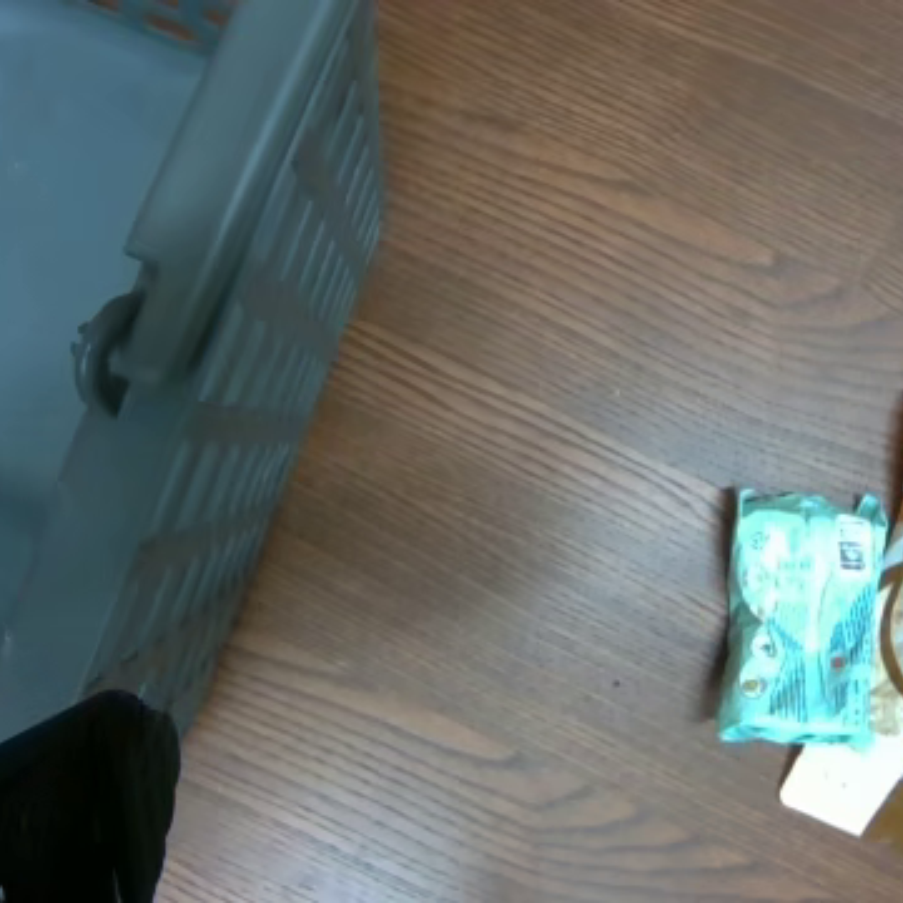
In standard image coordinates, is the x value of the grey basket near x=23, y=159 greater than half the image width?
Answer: no
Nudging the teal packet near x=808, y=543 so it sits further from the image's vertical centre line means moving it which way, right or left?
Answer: right
